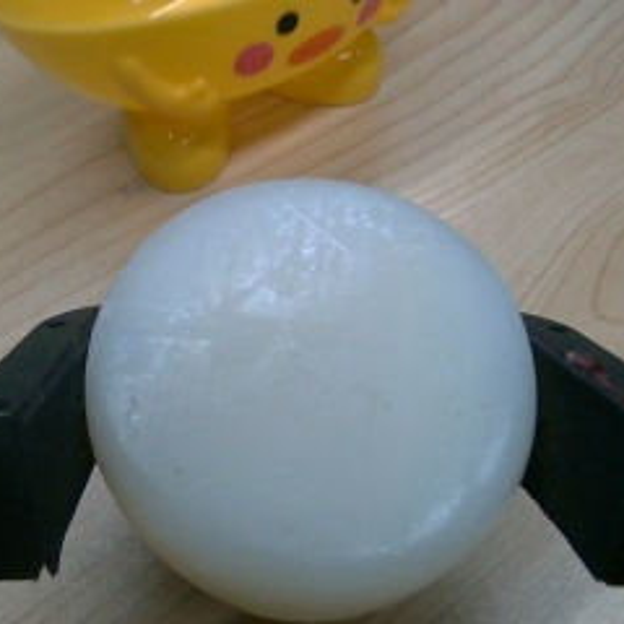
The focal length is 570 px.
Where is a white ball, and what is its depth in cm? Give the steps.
Location: (308, 383)
Endpoints: (177, 216), (444, 571)
Size in the image = √((444 − 177)² + (571 − 216)²) = 444 px
Physical size ≈ 6.1 cm
Distance = focal length × physical size / size in the image = 570 × 6.1 / 444 = 7.8 cm
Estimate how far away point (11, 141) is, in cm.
17.9
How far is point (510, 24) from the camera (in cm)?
19.8
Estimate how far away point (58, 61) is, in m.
0.13
